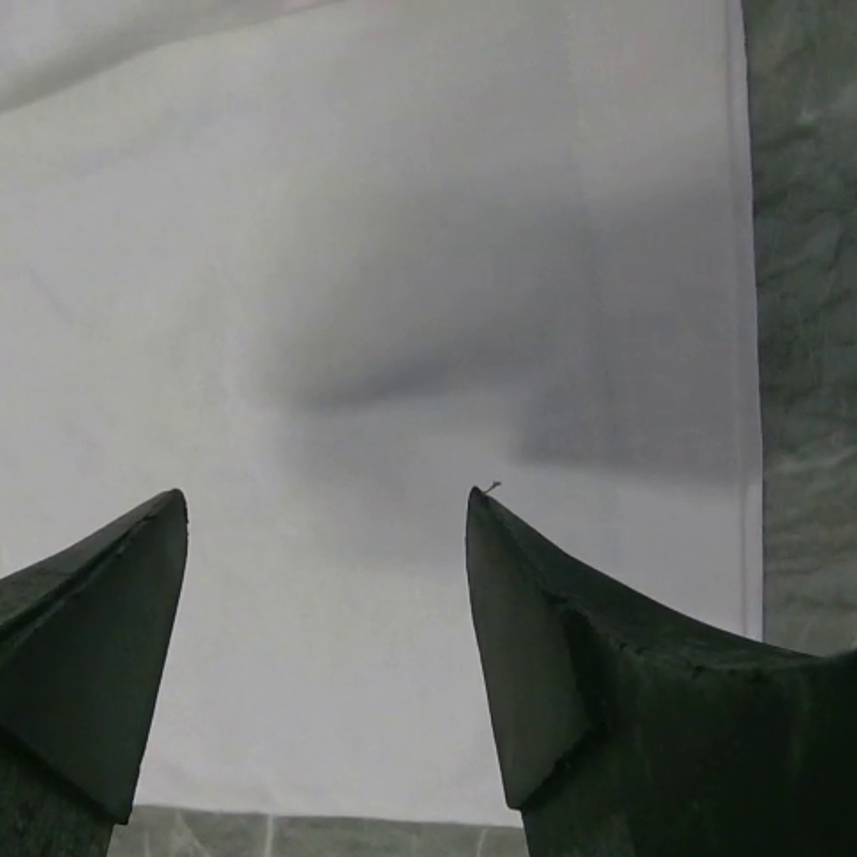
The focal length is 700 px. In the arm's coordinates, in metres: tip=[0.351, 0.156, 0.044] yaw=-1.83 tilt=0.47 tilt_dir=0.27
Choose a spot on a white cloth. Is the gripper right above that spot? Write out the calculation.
White cloth: at (324, 268)
Going straight down, the gripper lands at: (358, 445)
Error right in the picture ≈ -0.008 m
Error up in the picture ≈ 0.045 m
Picture right, in the arm's axes = (cos(yaw), sin(yaw)) = (cos(-1.83), sin(-1.83)) = (-0.256, -0.967)
Picture up, in the arm's axes = (-sin(yaw), cos(yaw)) = (0.967, -0.256)
Move = error right × picture right + error up × picture up = -0.008 × (-0.256, -0.967) + 0.045 × (0.967, -0.256) = (0.046, -0.004) m
Target = tip + move = (0.351, 0.156) + (0.046, -0.004) = (0.397, 0.152) m
Length of the move = √(0.046² + (-0.004)²) = 0.046 m
Lined up (within 0.02 m)? 0.046 ≥ 0.02, so no
